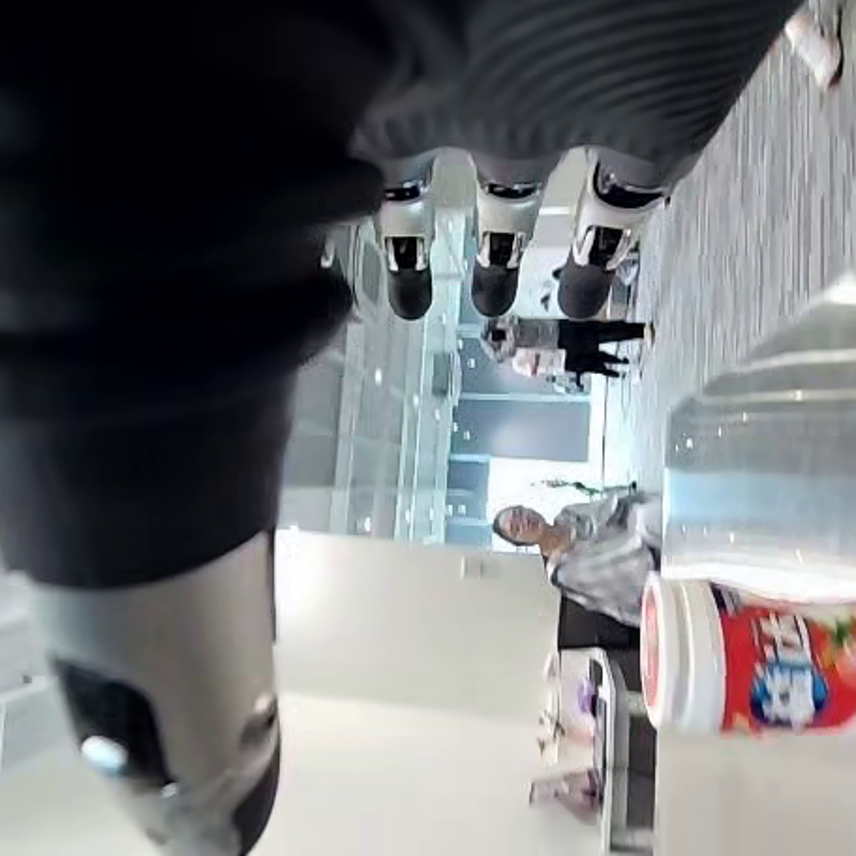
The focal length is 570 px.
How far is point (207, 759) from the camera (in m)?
0.070
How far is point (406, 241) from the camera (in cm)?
17.0
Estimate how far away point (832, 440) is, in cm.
28.5
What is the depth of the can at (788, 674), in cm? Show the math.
True span ≈ 4.4 cm
Edges: (781, 732), (797, 603)
Span in pixels = sqrt((797 - 781)^2 + (732 - 603)^2) = 130 px
Distance = focal length * true span / span in pixels = 570 * 4.4 / 130 = 19.3 cm
